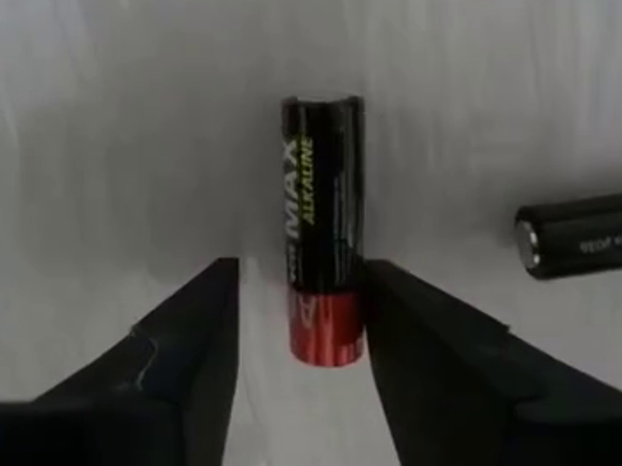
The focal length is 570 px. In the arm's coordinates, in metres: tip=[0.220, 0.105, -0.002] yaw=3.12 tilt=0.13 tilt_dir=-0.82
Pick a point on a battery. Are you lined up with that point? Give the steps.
Battery: at (321, 123)
Where the gripper would land: (301, 277)
Offset right in the picture ≈ 0.002 m
Offset up in the picture ≈ 0.031 m
Picture right, in the arm's axes = (cos(yaw), sin(yaw)) = (cos(3.12), sin(3.12)) = (-1.000, 0.022)
Picture up, in the arm's axes = (-sin(yaw), cos(yaw)) = (-0.022, -1.000)
Move = offset right * picture right + offset up * picture up = 0.002 * (-1.000, 0.022) + 0.031 * (-0.022, -1.000) = (-0.003, -0.031) m
Target = tip + move = (0.220, 0.105) + (-0.003, -0.031) = (0.217, 0.074) m
Distance to move = sqrt((-0.003)^2 + (-0.031)^2) = 0.031 m
Lined up (within 0.02 m)? 0.031 >= 0.02, so no
